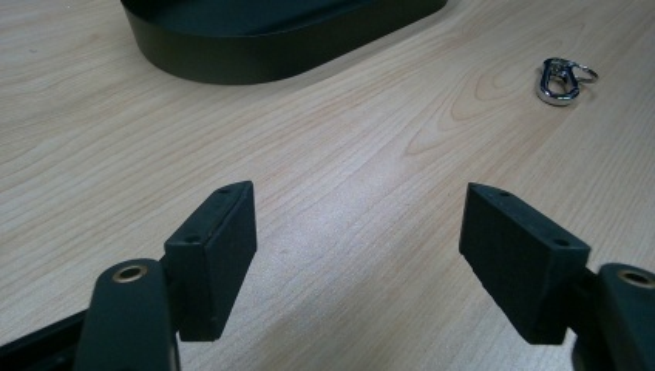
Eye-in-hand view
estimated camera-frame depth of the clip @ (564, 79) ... 22 centimetres
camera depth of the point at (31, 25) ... 24 centimetres
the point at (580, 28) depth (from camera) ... 28 centimetres
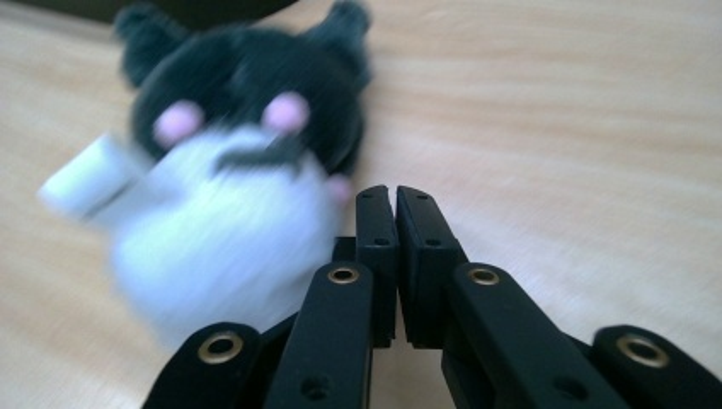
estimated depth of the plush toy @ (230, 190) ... 9 centimetres
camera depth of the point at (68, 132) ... 16 centimetres
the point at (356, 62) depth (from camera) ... 13 centimetres
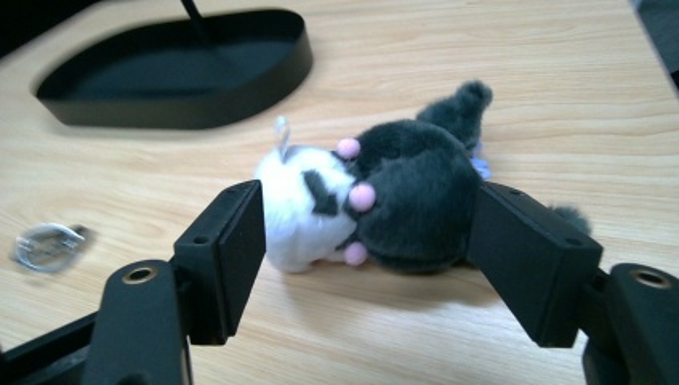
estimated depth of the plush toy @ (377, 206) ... 14 centimetres
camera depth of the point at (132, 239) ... 20 centimetres
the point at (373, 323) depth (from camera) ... 14 centimetres
